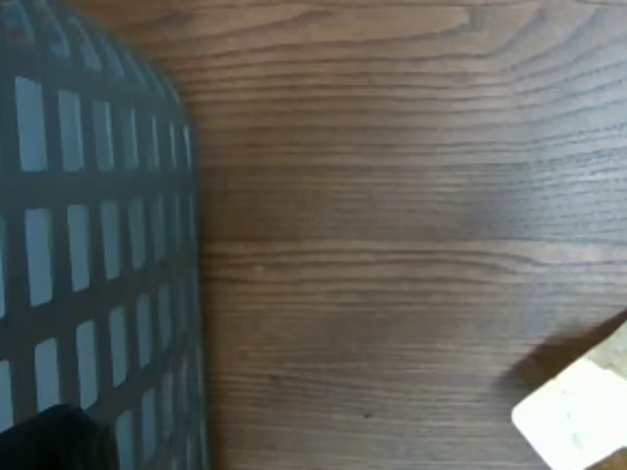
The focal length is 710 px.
(1) Please tell me the depth of the point at x=397, y=127 as seen from the camera. (in cm)
Solution: Around 36.9 centimeters
(2) Please tell me the depth of the basket at x=5, y=199 as seen from the camera. (in cm)
Solution: Around 18.5 centimeters
(3) Please tell me the depth of the point at x=608, y=262 as seen from the camera. (in cm)
Solution: Around 35.1 centimeters
(4) Please tell me the depth of the point at x=94, y=264 as seen from the camera. (in cm)
Solution: Around 23.7 centimeters
(5) Please tell me the depth of the point at x=242, y=233 as seen from the camera. (in cm)
Solution: Around 39.3 centimeters
(6) Please tell me the depth of the point at x=51, y=55 as seen from the camera. (in cm)
Solution: Around 21.4 centimeters
(7) How far away from the viewer does the point at x=334, y=51 sit, in cm?
Solution: Around 37.3 centimeters
(8) How far does the point at x=334, y=51 sit from the basket at x=5, y=199, in cm?
Solution: Around 22.4 centimeters
